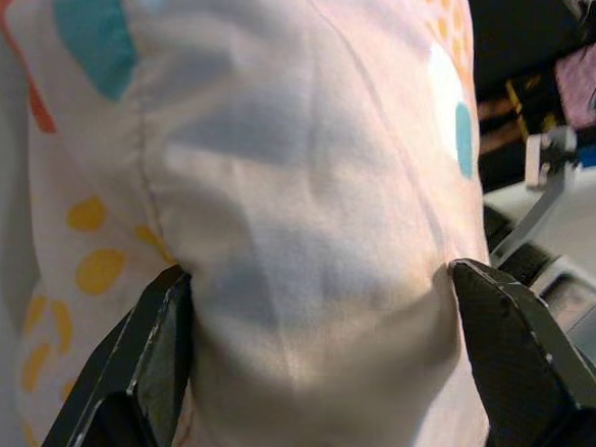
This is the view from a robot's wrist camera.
Quick check: how far is pixel (216, 68) from pixel (324, 255), in centimeters? A rough figure will do. Write numbers in words. four centimetres
Pixel (216, 68) is how far from the camera, in centimeters? A rough figure will do. Write numbers in words. eight centimetres
Work out which of pixel (93, 248) and pixel (324, 255) is closer to the camera. pixel (324, 255)
depth of pixel (351, 335)
[centimeters] A rough figure will do. Write numbers in words. eight centimetres
What's the distance from my viewpoint to pixel (131, 163), in centimeters? A rough figure will do. Write numbers in words. nine centimetres
Calculate the distance from pixel (93, 248) to pixel (264, 394). [centimeters] A rough figure will do. Write numbers in words. seven centimetres
Using depth, how far is pixel (131, 163) from pixel (351, 335), in centimeters? A rough figure will do. Write numbers in words. six centimetres
what is distance of pixel (264, 394) to the camera
[centimeters] A rough figure will do. Write numbers in words. eight centimetres
